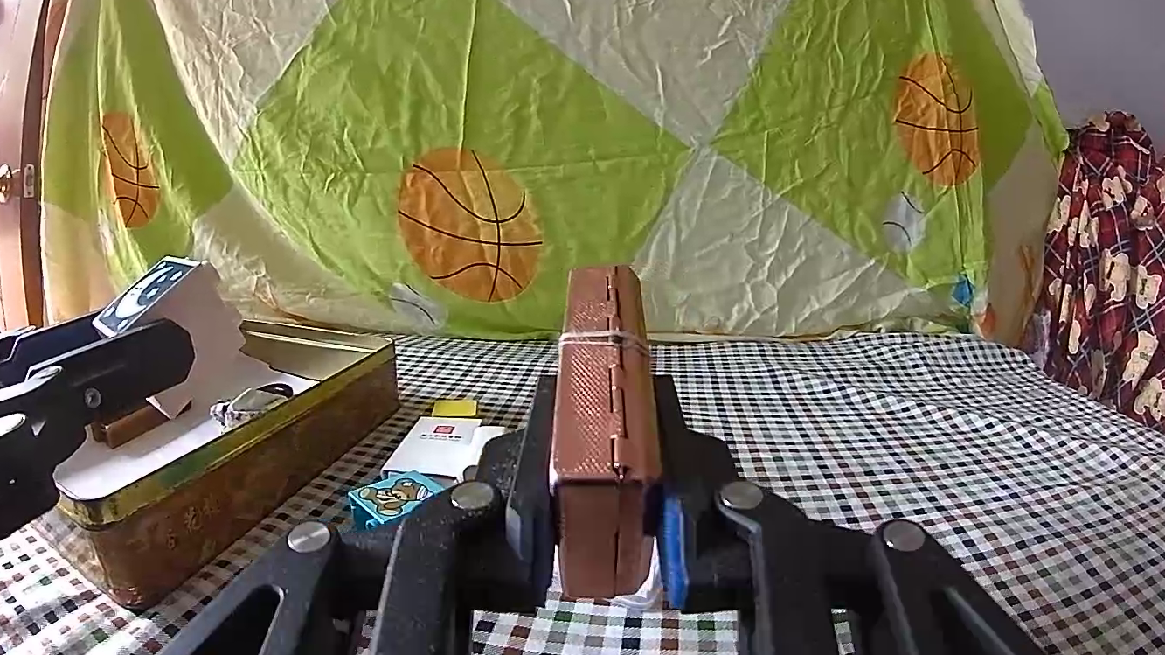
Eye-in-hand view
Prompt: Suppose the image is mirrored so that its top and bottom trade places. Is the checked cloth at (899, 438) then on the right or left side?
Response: Right

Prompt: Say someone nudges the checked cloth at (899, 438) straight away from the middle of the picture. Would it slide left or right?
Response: Right

